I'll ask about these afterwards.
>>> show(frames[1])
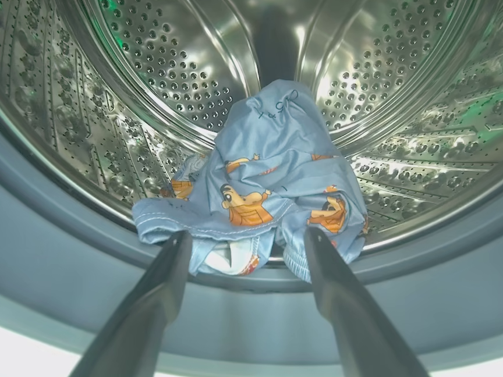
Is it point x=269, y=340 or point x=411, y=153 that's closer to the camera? point x=269, y=340
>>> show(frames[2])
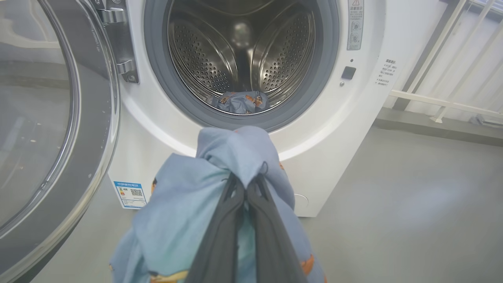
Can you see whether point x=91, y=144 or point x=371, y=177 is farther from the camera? point x=371, y=177
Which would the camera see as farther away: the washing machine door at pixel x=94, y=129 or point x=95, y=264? point x=95, y=264
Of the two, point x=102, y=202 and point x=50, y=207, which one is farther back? point x=102, y=202
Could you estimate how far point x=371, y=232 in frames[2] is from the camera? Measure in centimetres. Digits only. 60.9
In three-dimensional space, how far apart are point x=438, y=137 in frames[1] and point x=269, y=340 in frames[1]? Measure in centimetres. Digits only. 32.1
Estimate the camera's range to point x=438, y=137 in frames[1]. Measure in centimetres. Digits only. 34.3
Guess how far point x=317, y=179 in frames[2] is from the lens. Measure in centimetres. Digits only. 50.0
